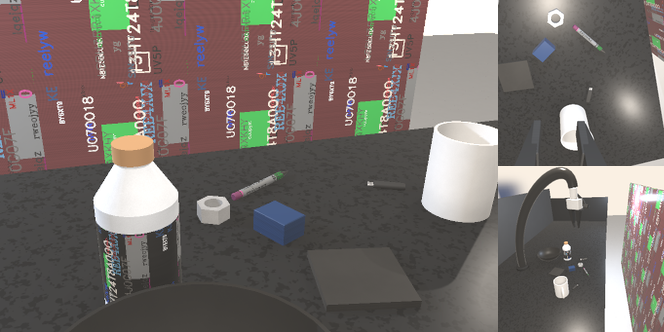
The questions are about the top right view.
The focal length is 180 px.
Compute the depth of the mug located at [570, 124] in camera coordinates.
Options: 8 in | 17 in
17 in
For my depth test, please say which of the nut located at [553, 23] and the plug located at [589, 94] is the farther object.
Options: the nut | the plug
the plug
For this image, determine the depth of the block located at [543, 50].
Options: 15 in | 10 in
15 in
